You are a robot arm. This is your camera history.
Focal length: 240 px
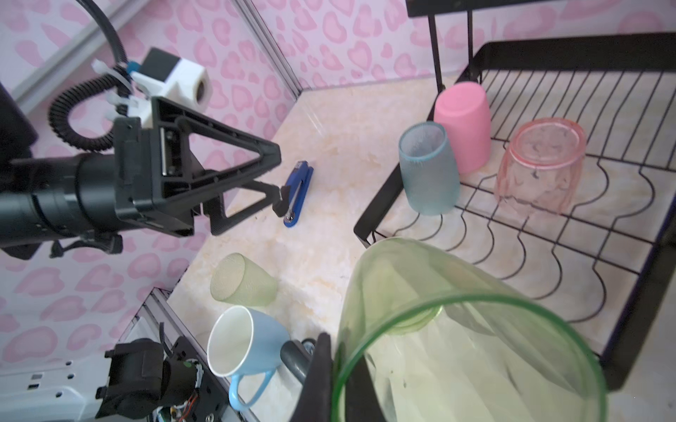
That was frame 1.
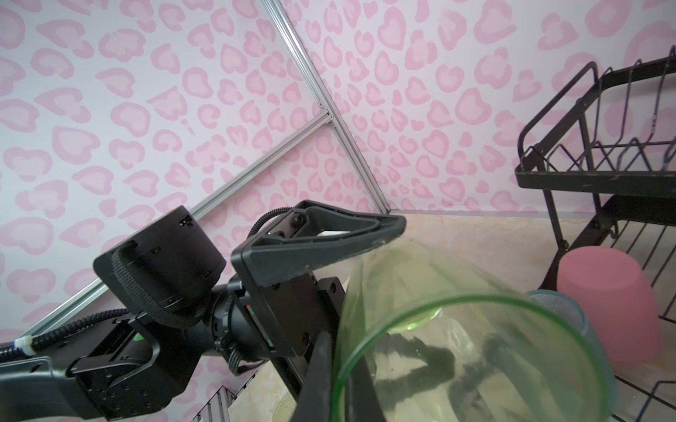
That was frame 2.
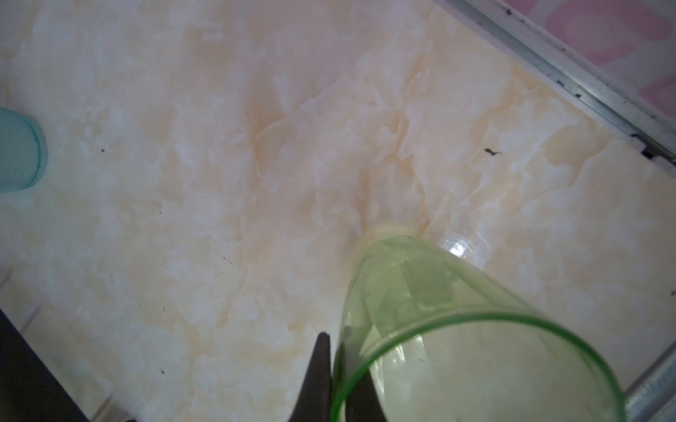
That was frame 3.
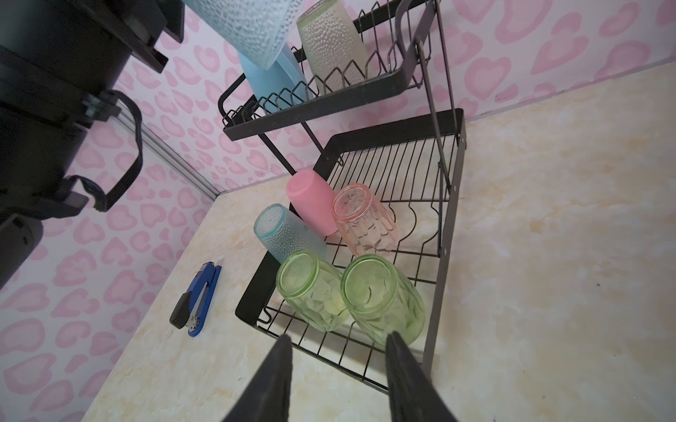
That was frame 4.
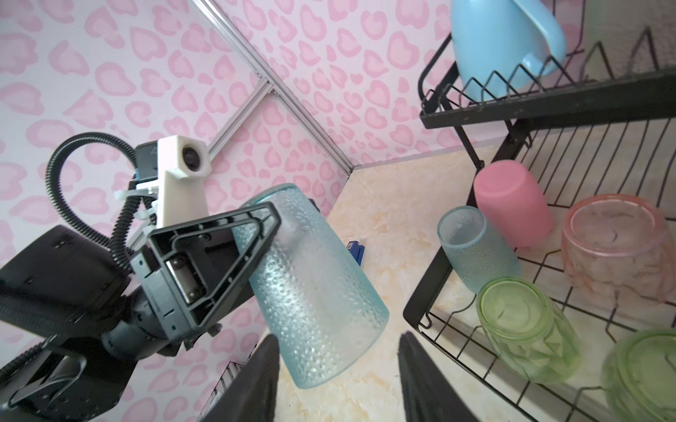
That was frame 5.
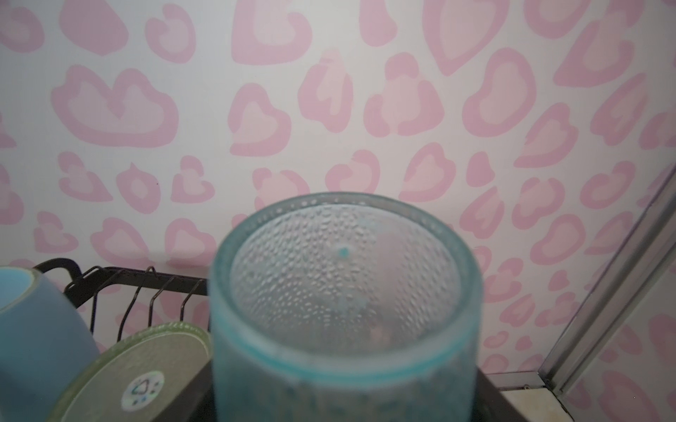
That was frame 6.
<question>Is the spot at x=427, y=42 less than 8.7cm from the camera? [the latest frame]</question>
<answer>no</answer>
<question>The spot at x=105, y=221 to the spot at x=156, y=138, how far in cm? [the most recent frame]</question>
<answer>11cm</answer>
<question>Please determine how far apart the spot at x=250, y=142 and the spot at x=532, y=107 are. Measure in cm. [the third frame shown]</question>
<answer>18cm</answer>
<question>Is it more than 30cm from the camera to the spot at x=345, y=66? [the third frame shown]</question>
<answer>no</answer>
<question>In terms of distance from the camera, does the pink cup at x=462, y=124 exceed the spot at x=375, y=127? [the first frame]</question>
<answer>no</answer>
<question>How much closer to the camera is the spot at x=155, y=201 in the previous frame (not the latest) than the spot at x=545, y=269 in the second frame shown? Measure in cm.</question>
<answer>20cm</answer>
